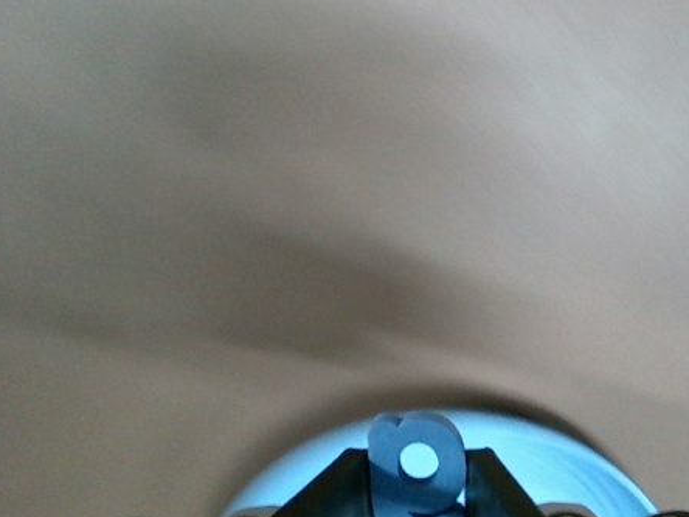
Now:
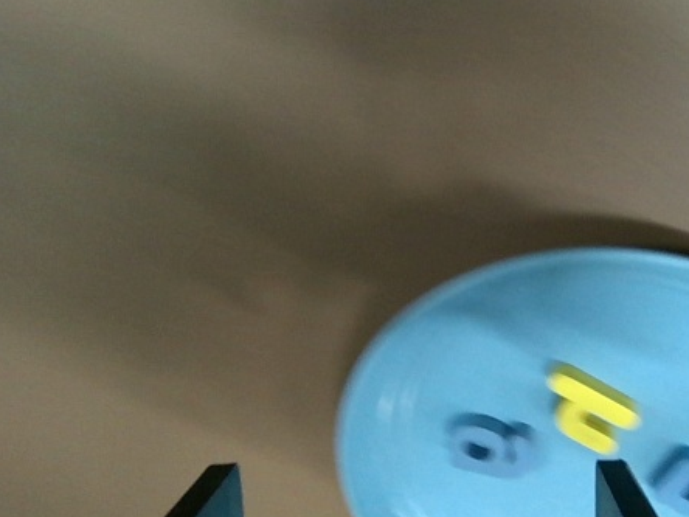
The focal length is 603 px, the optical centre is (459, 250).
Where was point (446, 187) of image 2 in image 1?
[309, 368]
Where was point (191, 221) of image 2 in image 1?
[50, 404]
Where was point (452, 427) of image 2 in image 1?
out of view
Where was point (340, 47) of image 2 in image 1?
[215, 254]
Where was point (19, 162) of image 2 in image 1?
out of view
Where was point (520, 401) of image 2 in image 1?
out of view
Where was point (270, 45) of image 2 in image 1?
[148, 251]
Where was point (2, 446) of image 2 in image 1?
out of view
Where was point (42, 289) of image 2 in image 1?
out of view
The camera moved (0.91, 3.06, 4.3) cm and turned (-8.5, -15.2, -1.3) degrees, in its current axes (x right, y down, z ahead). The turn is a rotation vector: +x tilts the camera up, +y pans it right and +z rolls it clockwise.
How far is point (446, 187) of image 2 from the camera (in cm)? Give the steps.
In image 1: (309, 368)
Lens distortion: small
Without the rotation = (309, 368) rotated by (8.5, 15.2, 1.3) degrees = (472, 273)
Disparity in y = 273 − 187 = 86 px
Pixels from centre = 273 − 250 = 23 px
Depth = (focal length × move down − pixels from centre × move ahead) / disparity = (603 × 3.06 − 23 × 4.3) / 86 = (1845.18 − 98.9) / 86 = 1746.28 / 86 = 20.3 cm
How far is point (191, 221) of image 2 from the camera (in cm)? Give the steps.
In image 1: (50, 404)
Lens distortion: small
Without the rotation = (50, 404) rotated by (8.5, 15.2, 1.3) degrees = (257, 292)
Disparity in y = 292 − 221 = 71 px
Pixels from centre = 292 − 250 = 42 px
Depth = (focal length × move down − pixels from centre × move ahead) / disparity = (603 × 3.06 − 42 × 4.3) / 71 = (1845.18 − 180.6) / 71 = 1664.58 / 71 = 23.4 cm
